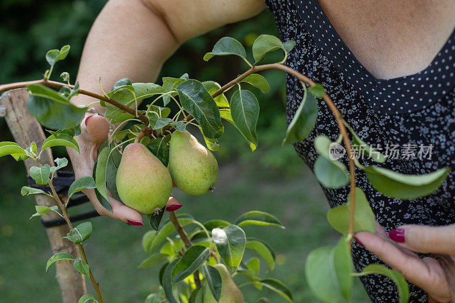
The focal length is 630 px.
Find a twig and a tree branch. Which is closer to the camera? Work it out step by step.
Twig: pixel (331, 107), depth ≈ 62.1 cm
Tree branch: pixel (79, 245), depth ≈ 78.3 cm
Compare the depths: 62.1 < 78.3
Answer: twig
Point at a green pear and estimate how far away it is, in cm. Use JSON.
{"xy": [143, 180], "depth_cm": 72.0}
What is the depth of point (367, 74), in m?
0.792
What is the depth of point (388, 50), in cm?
78.3
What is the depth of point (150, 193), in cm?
72.2
